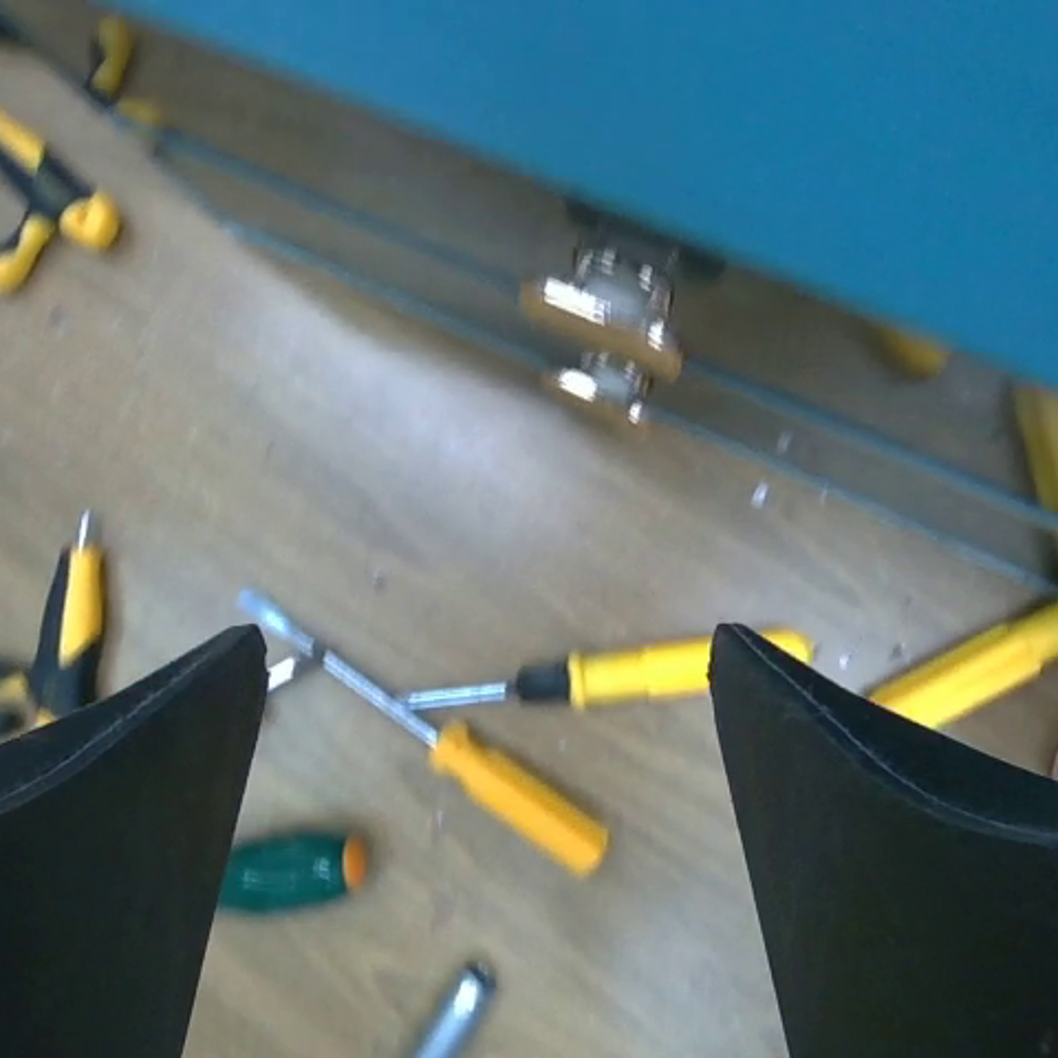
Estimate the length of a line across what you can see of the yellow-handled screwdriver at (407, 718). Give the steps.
True size ≈ 16.0 cm
Edges: (241, 598), (602, 858)
Apparent size = √((602 − 241)² + (858 − 598)²) = 445 px
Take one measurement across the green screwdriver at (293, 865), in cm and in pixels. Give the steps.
True size ≈ 2.5 cm
Edges: (293, 832), (293, 909)
Apparent size = 909 − 832 = 77 px
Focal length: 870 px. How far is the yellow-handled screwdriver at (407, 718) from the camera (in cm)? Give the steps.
Distance = focal length × true size ÷ apparent size = 870 × 16.0 ÷ 445 = 31.3 cm
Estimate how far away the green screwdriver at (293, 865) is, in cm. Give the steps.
Distance = focal length × true size ÷ apparent size = 870 × 2.5 ÷ 77 = 28.2 cm
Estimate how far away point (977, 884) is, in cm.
6.4
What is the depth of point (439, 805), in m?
0.31
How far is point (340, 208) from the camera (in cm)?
23.7
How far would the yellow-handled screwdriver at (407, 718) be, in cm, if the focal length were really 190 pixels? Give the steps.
Distance = focal length × true size ÷ apparent size = 190 × 16.0 ÷ 445 = 6.8 cm
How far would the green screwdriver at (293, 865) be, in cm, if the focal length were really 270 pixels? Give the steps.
Distance = focal length × true size ÷ apparent size = 270 × 2.5 ÷ 77 = 8.8 cm
